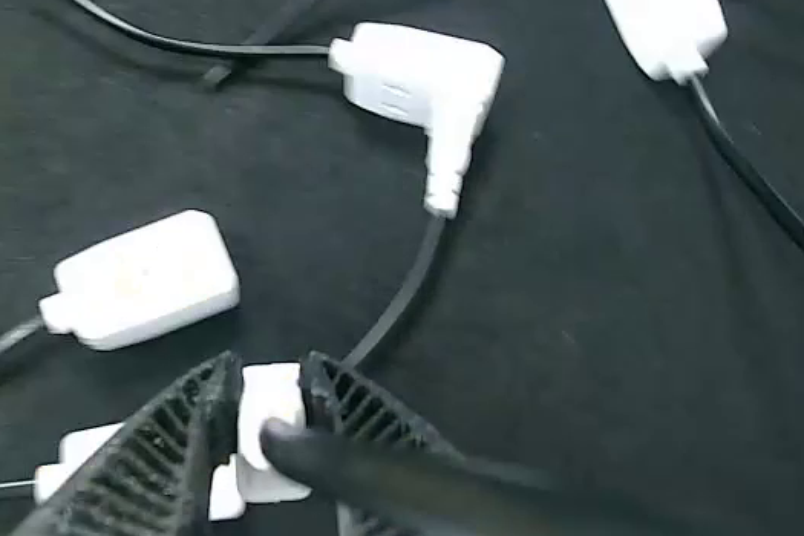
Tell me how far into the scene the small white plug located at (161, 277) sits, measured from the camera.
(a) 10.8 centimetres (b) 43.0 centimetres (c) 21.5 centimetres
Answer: c
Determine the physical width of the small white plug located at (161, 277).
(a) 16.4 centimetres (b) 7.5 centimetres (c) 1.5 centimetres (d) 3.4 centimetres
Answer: d
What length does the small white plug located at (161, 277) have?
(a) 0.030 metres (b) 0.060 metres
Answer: b
